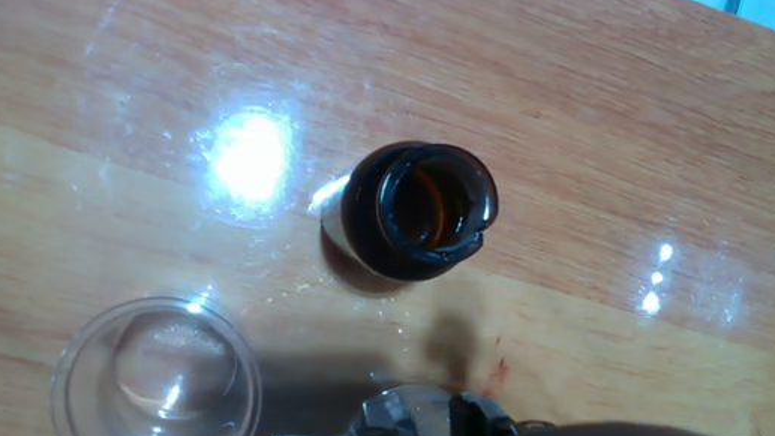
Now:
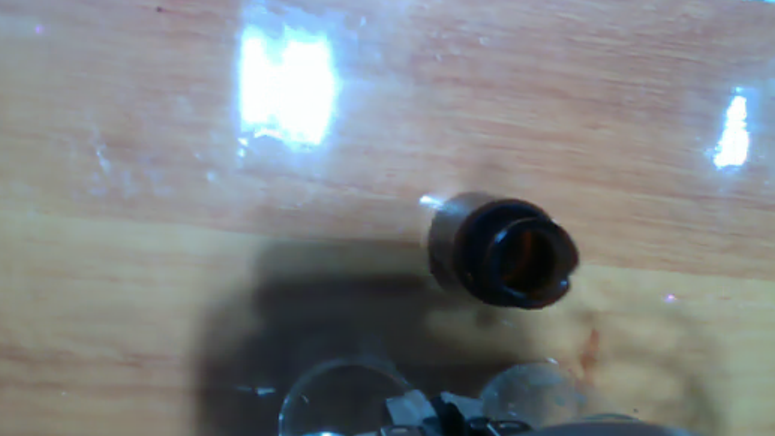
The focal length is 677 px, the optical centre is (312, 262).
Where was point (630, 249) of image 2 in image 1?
[558, 268]
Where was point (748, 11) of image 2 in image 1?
[719, 22]
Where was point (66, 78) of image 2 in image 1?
out of view
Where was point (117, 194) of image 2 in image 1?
out of view
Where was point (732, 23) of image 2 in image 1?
[700, 31]
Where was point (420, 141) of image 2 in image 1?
[331, 89]
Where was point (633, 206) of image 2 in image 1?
[568, 217]
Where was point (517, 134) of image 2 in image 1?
[447, 104]
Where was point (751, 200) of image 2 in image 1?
[702, 236]
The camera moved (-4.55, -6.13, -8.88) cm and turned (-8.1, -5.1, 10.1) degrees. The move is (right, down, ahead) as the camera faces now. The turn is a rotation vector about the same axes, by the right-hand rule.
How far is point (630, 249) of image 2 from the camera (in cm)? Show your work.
Same point in image 1: (558, 268)
Lens distortion: small
Without the rotation = (558, 268) rotated by (8.1, 5.1, -10.1) degrees = (621, 119)
Parallax in y = 119 − 249 = -130 px
Pixels from centre = 119 − 262 = -143 px
Depth = (focal length × move down − pixels from centre × move ahead) / parallax = (677 × (-6.13) − (-143) × (-8.88)) / (-130) = (-4150.01 − 1269.84) / (-130) = -5419.85 / (-130) = 41.7 cm
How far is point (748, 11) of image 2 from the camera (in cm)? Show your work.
Same point in image 1: (719, 22)
Lens distortion: small
Without the rotation = (719, 22) rotated by (8.1, 5.1, -10.1) degrees = (775, -196)
Parallax in y = -196 − 11 = -207 px
Pixels from centre = -196 − 262 = -458 px
Depth = (focal length × move down − pixels from centre × move ahead) / parallax = (677 × (-6.13) − (-458) × (-8.88)) / (-207) = (-4150.01 − 4067.04) / (-207) = -8217.05 / (-207) = 39.7 cm
